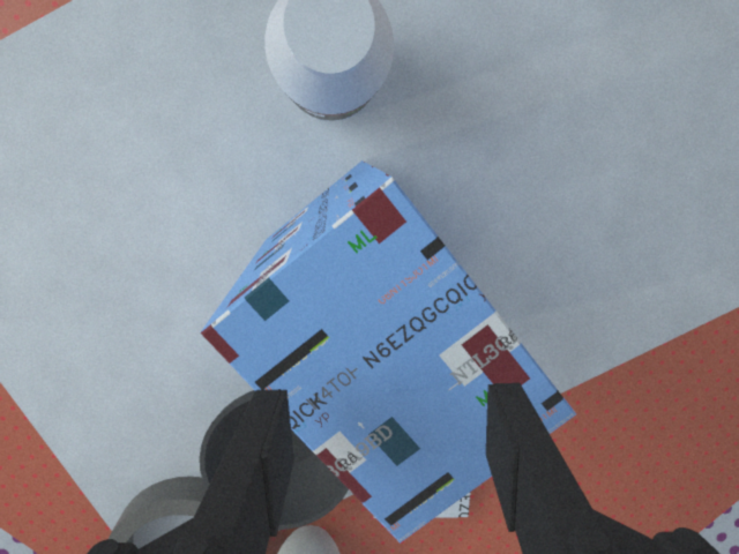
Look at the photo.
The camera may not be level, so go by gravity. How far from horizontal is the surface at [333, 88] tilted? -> 63°.
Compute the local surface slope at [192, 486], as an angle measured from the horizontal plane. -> 90°.
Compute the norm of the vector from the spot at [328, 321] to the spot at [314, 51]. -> 3.6 inches.
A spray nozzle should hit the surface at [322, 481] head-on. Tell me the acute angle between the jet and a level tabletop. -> 29°.
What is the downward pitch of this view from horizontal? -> 76°.
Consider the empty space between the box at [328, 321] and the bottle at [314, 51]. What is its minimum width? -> 1.0 inches.
